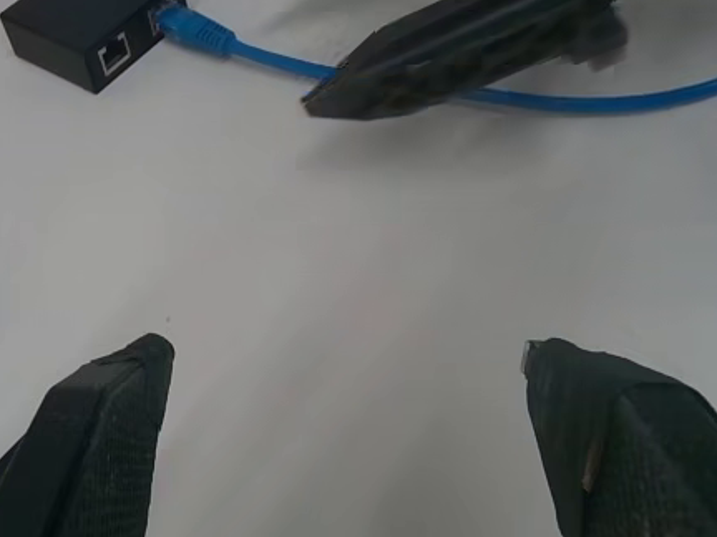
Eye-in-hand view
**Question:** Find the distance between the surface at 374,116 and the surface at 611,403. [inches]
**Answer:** 5.2 inches

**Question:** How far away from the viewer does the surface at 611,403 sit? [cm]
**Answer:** 7.7 centimetres

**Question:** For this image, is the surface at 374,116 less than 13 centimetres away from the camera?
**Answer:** no

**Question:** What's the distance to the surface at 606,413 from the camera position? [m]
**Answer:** 0.078 metres

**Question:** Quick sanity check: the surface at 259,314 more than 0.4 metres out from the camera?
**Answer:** no

